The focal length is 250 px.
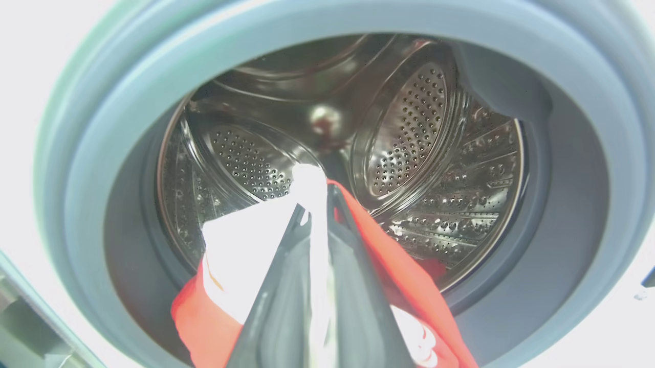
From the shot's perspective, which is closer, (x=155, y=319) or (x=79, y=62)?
(x=79, y=62)

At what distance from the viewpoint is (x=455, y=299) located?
26.6 cm

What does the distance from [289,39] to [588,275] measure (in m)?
0.22

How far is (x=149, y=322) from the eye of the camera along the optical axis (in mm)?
167

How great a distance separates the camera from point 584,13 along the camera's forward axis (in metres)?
0.08

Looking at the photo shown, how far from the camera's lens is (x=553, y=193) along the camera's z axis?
0.18 meters

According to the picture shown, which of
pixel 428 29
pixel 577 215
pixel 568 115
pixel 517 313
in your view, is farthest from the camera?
pixel 517 313

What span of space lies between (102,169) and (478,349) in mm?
305

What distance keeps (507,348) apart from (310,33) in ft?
0.89

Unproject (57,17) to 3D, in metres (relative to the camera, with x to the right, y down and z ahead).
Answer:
(-0.097, -0.058, 0.085)

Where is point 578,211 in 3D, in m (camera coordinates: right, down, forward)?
(0.165, 0.023, 0.157)

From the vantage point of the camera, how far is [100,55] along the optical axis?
0.295 feet

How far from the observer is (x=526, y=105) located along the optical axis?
0.468ft

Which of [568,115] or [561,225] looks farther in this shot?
[561,225]

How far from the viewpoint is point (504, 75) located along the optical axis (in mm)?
132

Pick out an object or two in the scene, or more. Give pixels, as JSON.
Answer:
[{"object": "drum", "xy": [410, 123]}]

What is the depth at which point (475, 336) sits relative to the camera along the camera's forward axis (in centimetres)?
22.7

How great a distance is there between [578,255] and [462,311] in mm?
128
